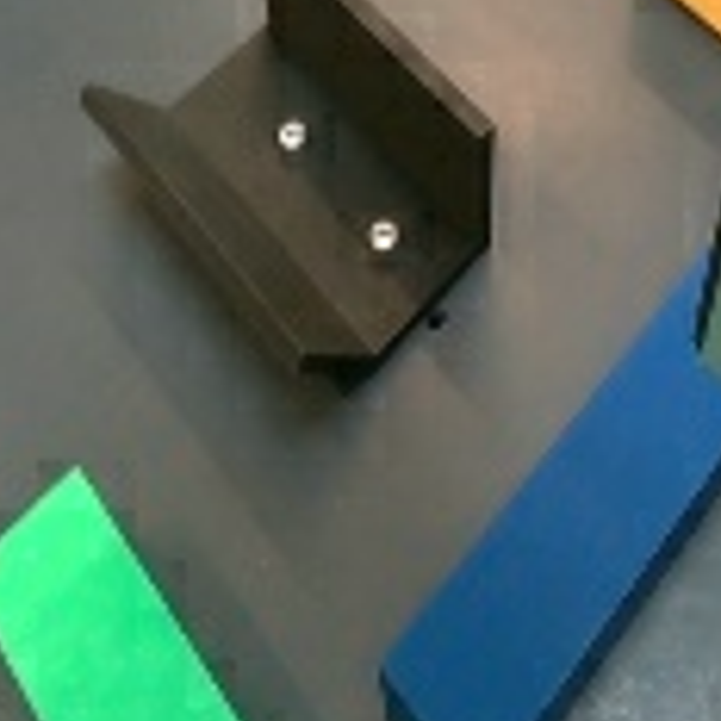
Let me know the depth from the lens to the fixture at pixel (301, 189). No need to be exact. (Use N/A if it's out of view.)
The fixture at pixel (301, 189) appears at a camera distance of 36 cm.
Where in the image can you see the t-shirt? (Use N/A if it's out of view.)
N/A
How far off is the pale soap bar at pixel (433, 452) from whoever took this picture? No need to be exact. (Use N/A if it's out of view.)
N/A
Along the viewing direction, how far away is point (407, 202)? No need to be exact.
The distance between the lens and point (407, 202) is 35 cm.
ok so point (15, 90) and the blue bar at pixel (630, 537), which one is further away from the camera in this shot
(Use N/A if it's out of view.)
Between point (15, 90) and the blue bar at pixel (630, 537), the more distant from the lens is point (15, 90).
